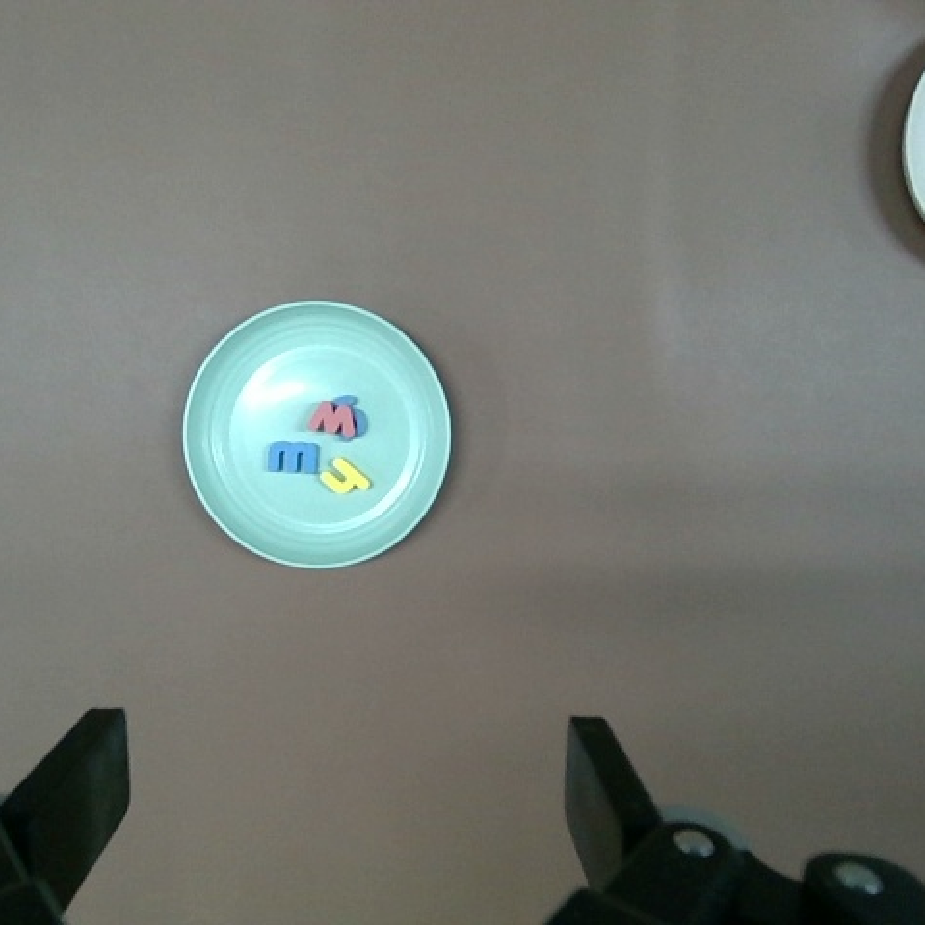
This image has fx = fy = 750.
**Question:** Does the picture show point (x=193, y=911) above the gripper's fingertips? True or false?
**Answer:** false

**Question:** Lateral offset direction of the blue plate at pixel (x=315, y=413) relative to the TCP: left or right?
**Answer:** left

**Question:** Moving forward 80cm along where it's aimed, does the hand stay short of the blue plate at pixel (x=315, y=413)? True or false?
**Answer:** false

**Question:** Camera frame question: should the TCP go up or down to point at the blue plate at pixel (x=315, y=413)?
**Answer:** up

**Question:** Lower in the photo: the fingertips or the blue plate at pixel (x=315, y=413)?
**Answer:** the fingertips

